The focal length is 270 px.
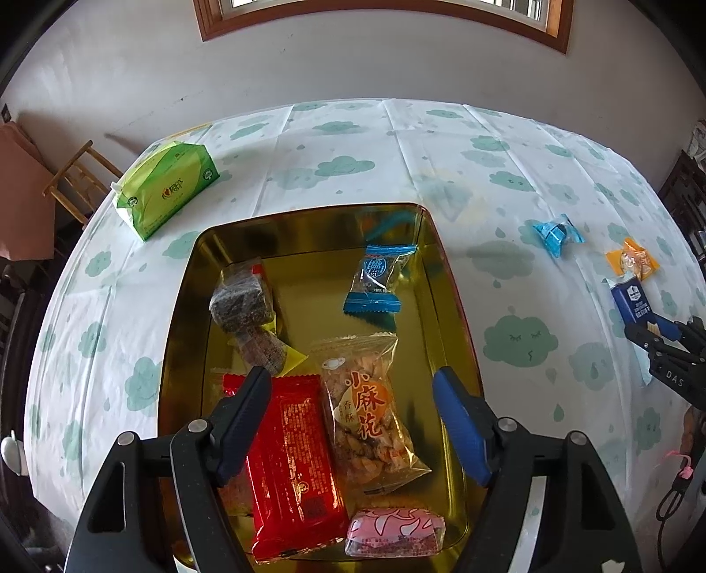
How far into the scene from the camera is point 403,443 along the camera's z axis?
0.13m

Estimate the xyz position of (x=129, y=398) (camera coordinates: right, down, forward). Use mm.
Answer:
(-193, 86, 166)

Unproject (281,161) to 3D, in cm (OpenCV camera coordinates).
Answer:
(-8.9, -17.7, 30.7)

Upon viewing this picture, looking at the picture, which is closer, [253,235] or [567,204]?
[253,235]

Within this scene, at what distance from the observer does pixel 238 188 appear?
0.28 metres

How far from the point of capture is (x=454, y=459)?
143mm

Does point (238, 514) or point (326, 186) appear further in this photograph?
point (326, 186)

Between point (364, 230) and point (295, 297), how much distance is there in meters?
0.07

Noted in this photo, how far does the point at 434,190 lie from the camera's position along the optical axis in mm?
262

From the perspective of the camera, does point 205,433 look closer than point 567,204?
Yes

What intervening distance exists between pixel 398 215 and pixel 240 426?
168mm

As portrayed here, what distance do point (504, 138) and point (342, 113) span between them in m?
0.27

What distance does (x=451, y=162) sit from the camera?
291 millimetres

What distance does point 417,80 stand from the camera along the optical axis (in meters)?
0.82

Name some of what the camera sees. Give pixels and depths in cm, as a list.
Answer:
- pink wrapped sweet [395, 530]: 9.7 cm
- red foil packet [293, 466]: 12.2 cm
- dark wrapped block [240, 299]: 15.2 cm
- gold-lined rectangular tin [445, 282]: 15.8 cm
- blue-ended sweet [380, 282]: 18.4 cm

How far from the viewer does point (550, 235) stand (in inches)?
8.30

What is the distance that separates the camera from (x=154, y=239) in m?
0.26

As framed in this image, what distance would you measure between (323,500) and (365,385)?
72 millimetres
